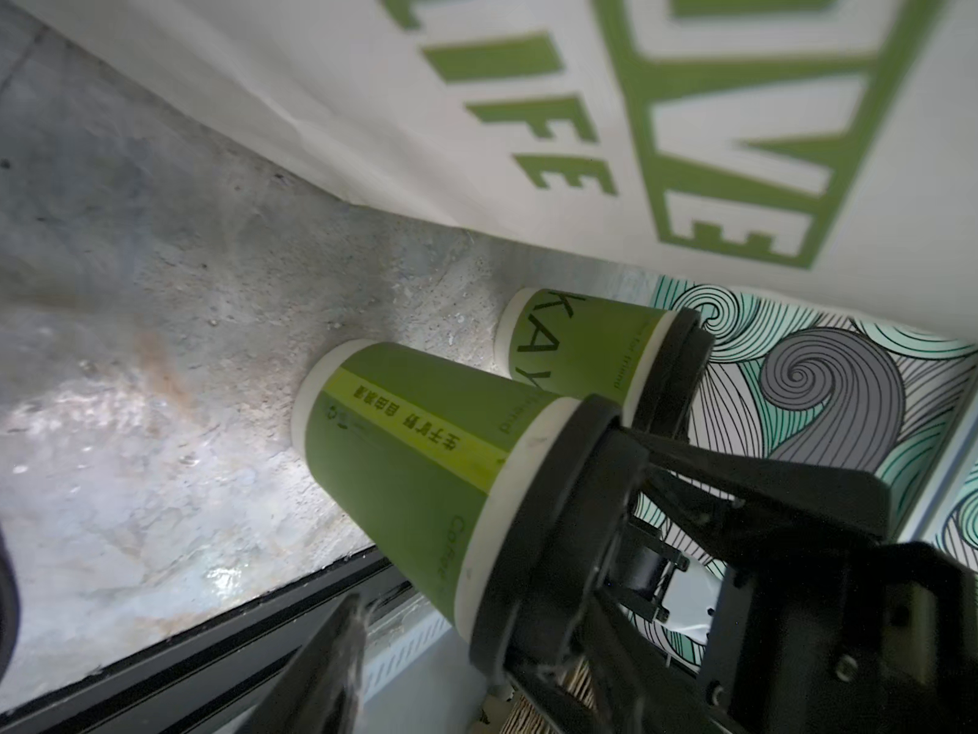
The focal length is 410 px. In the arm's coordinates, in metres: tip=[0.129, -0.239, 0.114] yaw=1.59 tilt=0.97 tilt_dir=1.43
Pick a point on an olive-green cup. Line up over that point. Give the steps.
Olive-green cup: at (407, 459)
Where the gripper would land: (232, 424)
Offset right in the image ≈ 0.021 m
Offset up in the image ≈ 0.004 m
Image right, in the arm's axes = (cos(yaw), sin(yaw)) = (cos(1.59), sin(1.59)) = (-0.019, 1.000)
Image up, in the arm's axes = (-sin(yaw), cos(yaw)) = (-1.000, -0.019)
Move = offset right × image right + offset up × image up = 0.021 × (-0.019, 1.000) + 0.004 × (-1.000, -0.019) = (-0.004, 0.021) m
Target = tip + move = (0.129, -0.239) + (-0.004, 0.021) = (0.125, -0.218) m
Length of the move = √((-0.004)² + 0.021²) = 0.021 m
Lined up before the move (within 0.02 m)? 0.021 ≥ 0.02, so no
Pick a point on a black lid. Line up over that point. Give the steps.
Black lid: at (540, 527)
Where the gripper would land: (232, 424)
Offset right in the image ≈ 0.022 m
Offset up in the image ≈ 0.007 m (measured parallel to the ground, though from here the point appears below the landing spot)
Image right, in the arm's axes = (cos(yaw), sin(yaw)) = (cos(1.59), sin(1.59)) = (-0.019, 1.000)
Image up, in the arm's axes = (-sin(yaw), cos(yaw)) = (-1.000, -0.019)
Move = offset right × image right + offset up × image up = 0.022 × (-0.019, 1.000) + 0.007 × (-1.000, -0.019) = (-0.007, 0.022) m
Target = tip + move = (0.129, -0.239) + (-0.007, 0.022) = (0.122, -0.217) m
Length of the move = √((-0.007)² + 0.022²) = 0.023 m
Lined up before the move (within 0.02 m)? 0.023 ≥ 0.02, so no
